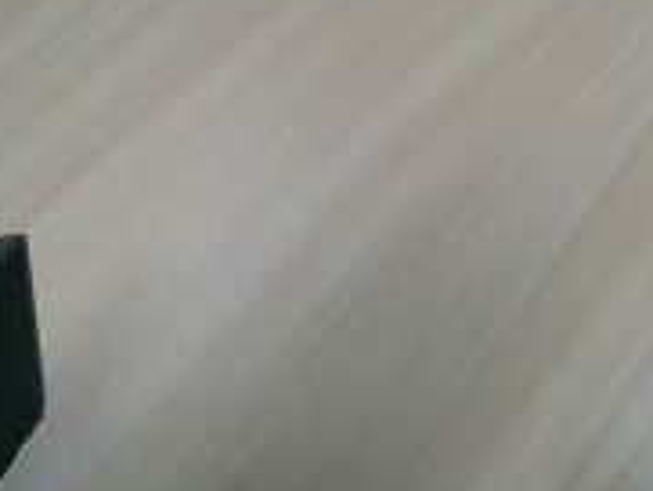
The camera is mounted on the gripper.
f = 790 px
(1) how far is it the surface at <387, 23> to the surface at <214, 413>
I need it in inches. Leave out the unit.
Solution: 3.7
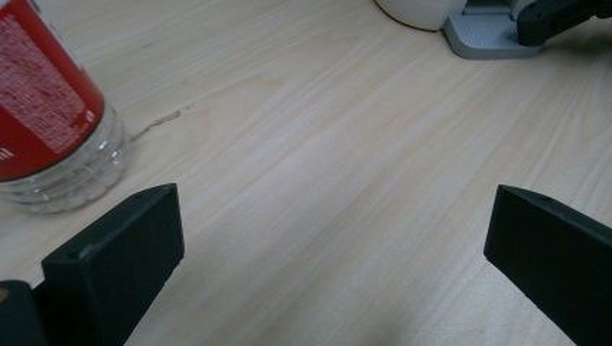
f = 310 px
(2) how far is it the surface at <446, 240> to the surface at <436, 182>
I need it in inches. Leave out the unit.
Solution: 1.3
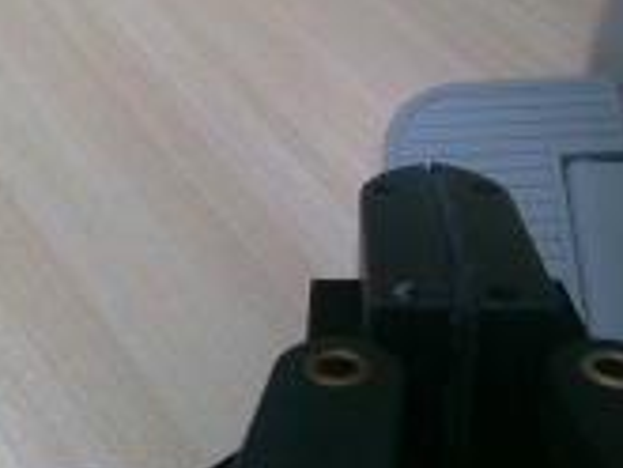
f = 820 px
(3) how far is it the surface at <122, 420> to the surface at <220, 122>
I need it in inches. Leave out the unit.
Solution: 2.2
